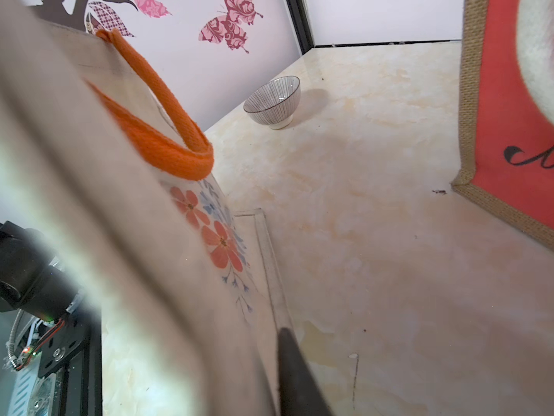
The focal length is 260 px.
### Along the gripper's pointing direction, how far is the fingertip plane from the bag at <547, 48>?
It's 8.6 cm.

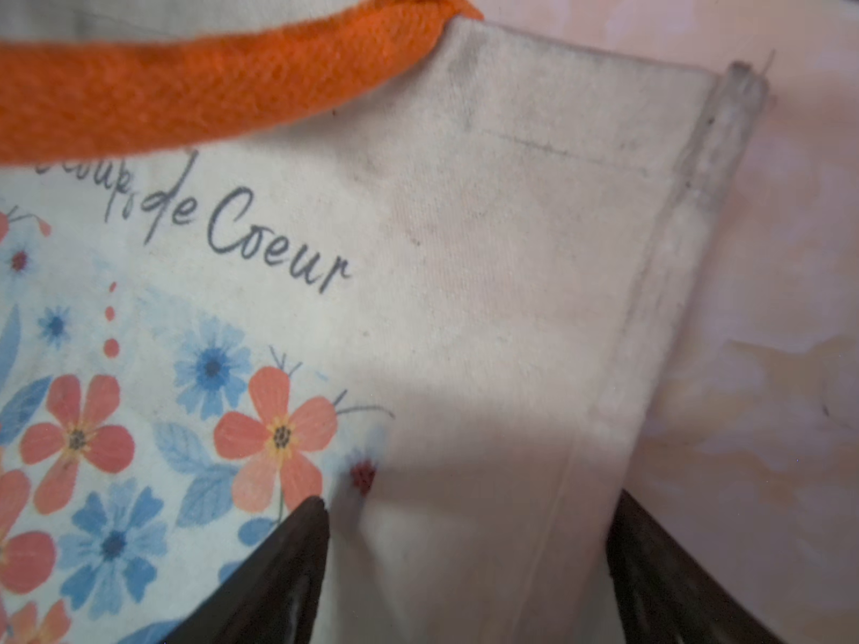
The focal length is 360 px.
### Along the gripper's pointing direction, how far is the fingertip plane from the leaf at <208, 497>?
It's 1.1 cm.

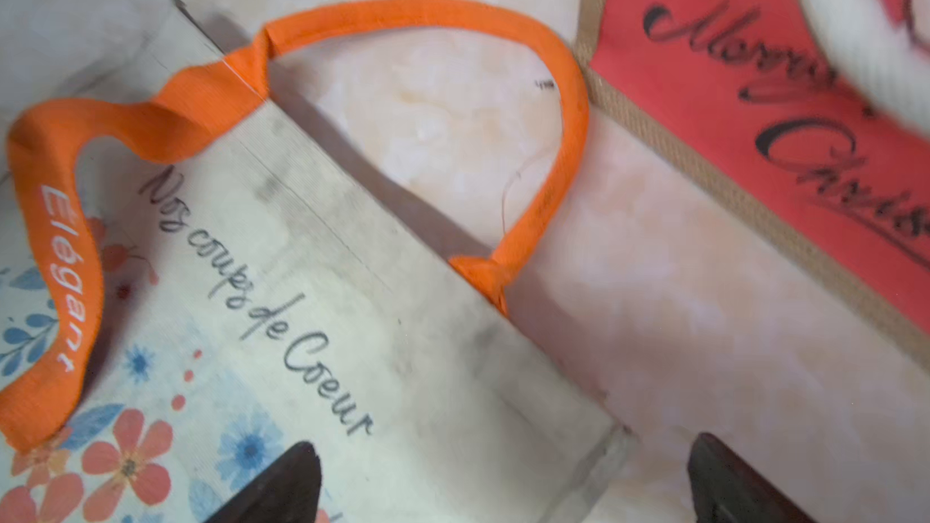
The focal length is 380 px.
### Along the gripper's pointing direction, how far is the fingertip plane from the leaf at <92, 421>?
It's 5.5 cm.

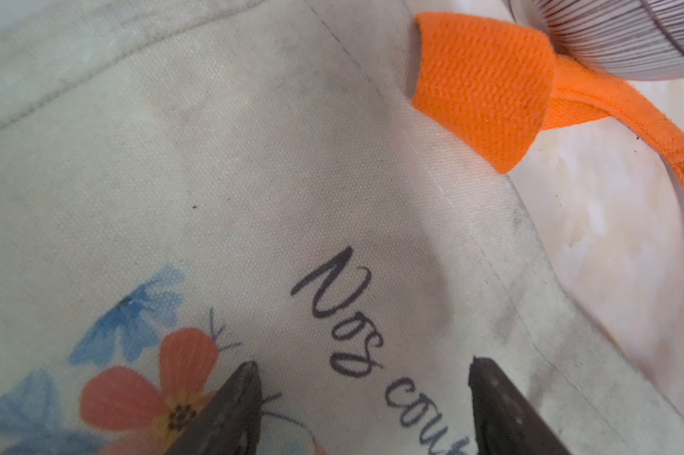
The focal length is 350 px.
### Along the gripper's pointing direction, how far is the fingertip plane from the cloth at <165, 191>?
It's 1.4 cm.

